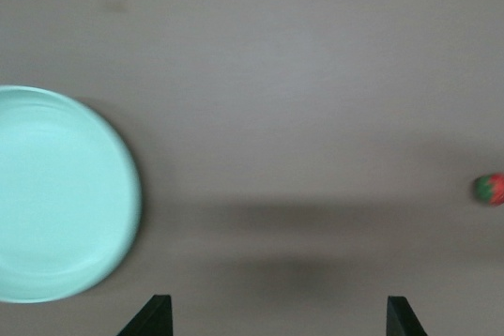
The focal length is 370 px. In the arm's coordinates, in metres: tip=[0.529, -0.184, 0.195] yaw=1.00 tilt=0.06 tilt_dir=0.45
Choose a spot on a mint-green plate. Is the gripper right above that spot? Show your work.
Mint-green plate: pixel (55, 228)
Where the gripper would land: (282, 204)
Gap right in the image ≈ -0.221 m
Gap up in the image ≈ -0.016 m
Image right, in the arm's axes = (cos(yaw), sin(yaw)) = (cos(1.00), sin(1.00)) = (0.540, 0.841)
Image up, in the arm's axes = (-sin(yaw), cos(yaw)) = (-0.841, 0.540)
Move = gap right × image right + gap up × image up = -0.221 × (0.540, 0.841) + (-0.016) × (-0.841, 0.540) = (-0.106, -0.195) m
Target = tip + move = (0.529, -0.184) + (-0.106, -0.195) = (0.423, -0.379) m
Length of the move = √((-0.106)² + (-0.195)²) = 0.222 m
Lined up (within 0.02 m)? 0.222 ≥ 0.02, so no
